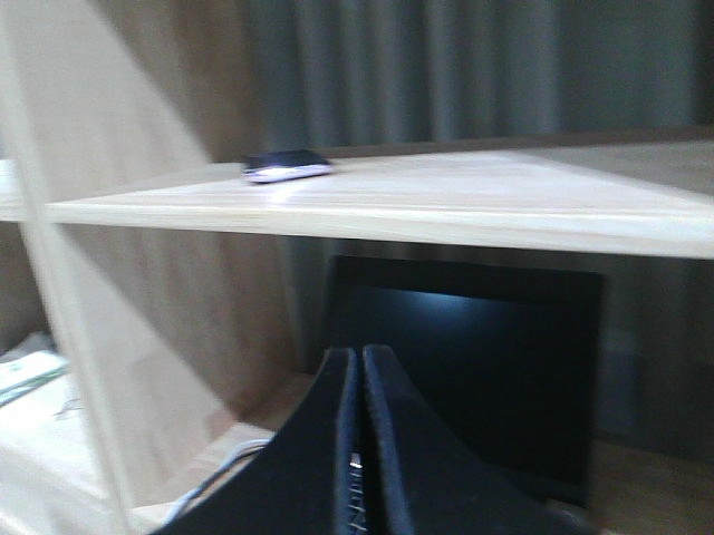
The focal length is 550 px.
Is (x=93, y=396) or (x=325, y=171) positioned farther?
(x=93, y=396)

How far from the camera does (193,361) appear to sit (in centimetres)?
64.1

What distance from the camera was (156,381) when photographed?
1.965ft

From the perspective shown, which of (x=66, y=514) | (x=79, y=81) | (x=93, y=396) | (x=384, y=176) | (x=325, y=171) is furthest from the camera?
(x=66, y=514)

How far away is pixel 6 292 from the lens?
1025 mm

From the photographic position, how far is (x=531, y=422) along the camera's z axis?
1.763ft

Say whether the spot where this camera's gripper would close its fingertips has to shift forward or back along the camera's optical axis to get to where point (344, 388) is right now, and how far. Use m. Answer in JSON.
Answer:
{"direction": "back", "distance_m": 0.027}

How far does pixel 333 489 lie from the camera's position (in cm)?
6.5

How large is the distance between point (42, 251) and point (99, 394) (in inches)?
6.07

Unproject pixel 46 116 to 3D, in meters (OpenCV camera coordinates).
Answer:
(-0.271, -0.122, 0.482)

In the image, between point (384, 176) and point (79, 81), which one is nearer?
point (384, 176)

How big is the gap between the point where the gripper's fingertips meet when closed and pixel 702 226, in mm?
195

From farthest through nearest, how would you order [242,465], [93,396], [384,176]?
[242,465] > [93,396] > [384,176]

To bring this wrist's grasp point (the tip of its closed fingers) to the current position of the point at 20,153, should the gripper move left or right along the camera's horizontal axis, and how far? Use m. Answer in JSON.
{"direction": "left", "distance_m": 0.286}

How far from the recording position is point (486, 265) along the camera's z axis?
57.0 cm

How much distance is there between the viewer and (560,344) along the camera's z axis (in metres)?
0.527

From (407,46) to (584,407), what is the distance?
0.463 m

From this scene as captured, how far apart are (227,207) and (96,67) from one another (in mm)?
251

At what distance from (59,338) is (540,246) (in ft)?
1.498

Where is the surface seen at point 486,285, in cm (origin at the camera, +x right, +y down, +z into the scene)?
(13.5, 3.2, 56.8)

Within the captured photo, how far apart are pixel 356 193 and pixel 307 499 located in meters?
0.314

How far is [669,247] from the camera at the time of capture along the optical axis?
9.78 inches

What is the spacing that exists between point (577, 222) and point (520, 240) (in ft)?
0.094

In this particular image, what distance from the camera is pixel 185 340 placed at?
2.061 ft

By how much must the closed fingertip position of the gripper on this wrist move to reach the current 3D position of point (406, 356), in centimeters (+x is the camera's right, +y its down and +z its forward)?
(5.6, 8.3, 49.4)

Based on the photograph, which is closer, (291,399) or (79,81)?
(79,81)

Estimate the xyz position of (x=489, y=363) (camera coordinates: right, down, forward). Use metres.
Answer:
(0.135, 0.111, 0.564)
